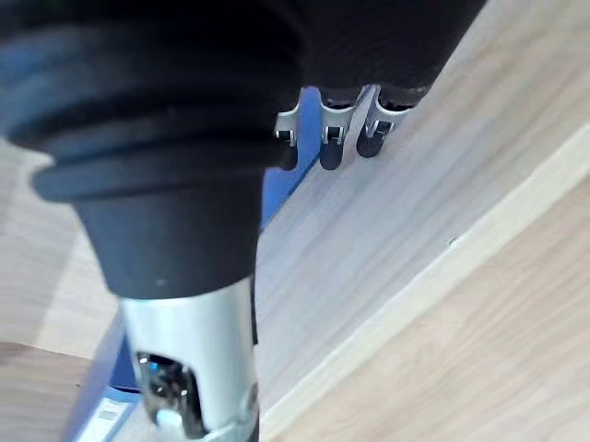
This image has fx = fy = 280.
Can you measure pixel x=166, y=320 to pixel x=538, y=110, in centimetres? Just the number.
16.0
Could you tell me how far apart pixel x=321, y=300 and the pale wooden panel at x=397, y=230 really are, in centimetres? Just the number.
6.5
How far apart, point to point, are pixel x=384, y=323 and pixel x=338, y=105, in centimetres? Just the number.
11.3
